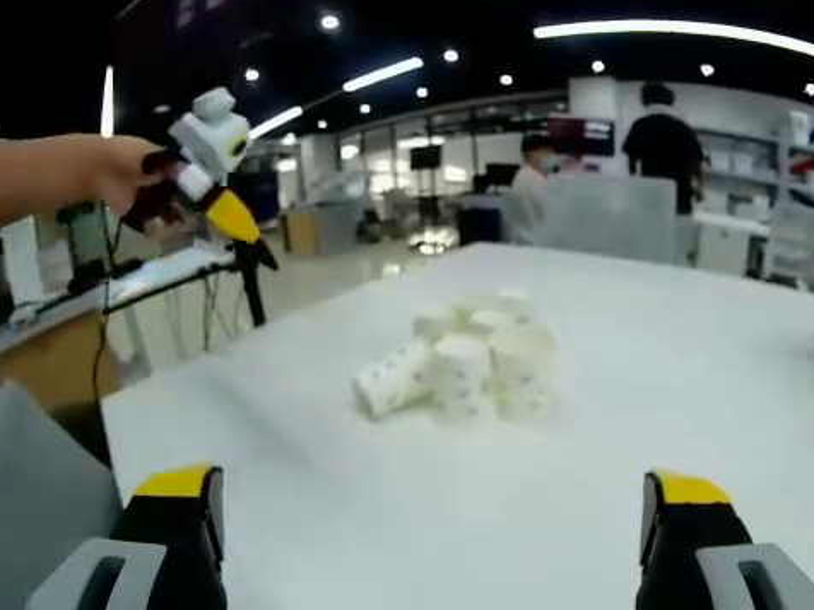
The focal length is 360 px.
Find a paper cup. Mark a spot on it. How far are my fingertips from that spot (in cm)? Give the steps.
Where the fingertips would meet: at (457, 462), depth: about 12.8 cm
Paper cup: at (389, 385), depth: about 36.4 cm
Forward = object depth - fingertip depth = 36.4 - 12.8 = 23.6 cm
Right of the fingertips: about -5.0 cm
Down from the fingertips: about 1.7 cm
Total distance = sqrt(forward^2 + right^2 + down^2) = sqrt(23.6^2 + (-5.0)^2 + 1.7^2) = 24.2 cm
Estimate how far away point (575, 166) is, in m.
2.698
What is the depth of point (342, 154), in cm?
543.3
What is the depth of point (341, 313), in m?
0.694
